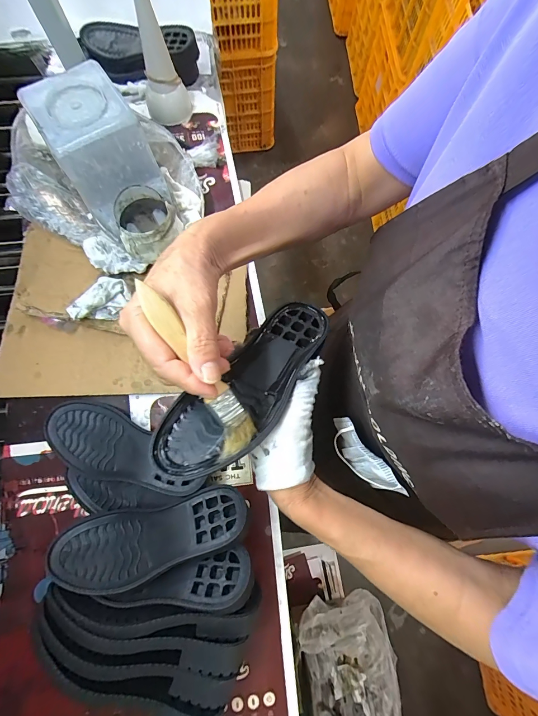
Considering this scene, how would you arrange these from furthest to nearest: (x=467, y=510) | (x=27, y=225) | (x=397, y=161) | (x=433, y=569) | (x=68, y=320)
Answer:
(x=27, y=225) → (x=68, y=320) → (x=397, y=161) → (x=433, y=569) → (x=467, y=510)

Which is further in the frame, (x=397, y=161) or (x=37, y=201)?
(x=37, y=201)

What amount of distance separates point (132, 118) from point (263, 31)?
1.071 meters

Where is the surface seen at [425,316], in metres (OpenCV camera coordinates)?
(0.099, -0.026, 0.198)

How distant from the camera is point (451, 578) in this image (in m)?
0.247

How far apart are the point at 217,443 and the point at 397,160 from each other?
0.290 meters

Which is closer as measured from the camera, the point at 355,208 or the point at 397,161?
the point at 397,161

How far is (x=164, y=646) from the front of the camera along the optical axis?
290 mm

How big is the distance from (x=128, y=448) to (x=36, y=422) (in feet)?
0.452

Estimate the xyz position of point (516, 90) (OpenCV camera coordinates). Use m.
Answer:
(0.140, -0.151, 0.177)

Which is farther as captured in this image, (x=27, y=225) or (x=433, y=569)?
(x=27, y=225)

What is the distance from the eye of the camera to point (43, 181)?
44.3 centimetres

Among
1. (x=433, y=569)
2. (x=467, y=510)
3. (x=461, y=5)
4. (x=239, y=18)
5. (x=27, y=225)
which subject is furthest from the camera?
(x=239, y=18)

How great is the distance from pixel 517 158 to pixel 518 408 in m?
0.136

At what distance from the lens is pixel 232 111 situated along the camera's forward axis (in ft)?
4.217

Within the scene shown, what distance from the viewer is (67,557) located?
324 mm

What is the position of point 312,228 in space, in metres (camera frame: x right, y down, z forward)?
(0.045, -0.133, 0.320)

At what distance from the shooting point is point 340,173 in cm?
31.1

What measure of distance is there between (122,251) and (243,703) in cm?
54.4

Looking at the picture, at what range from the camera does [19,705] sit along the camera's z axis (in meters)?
0.336

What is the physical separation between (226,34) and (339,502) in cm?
139.1

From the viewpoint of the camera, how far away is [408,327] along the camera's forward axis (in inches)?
7.89

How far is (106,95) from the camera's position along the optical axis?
347 millimetres
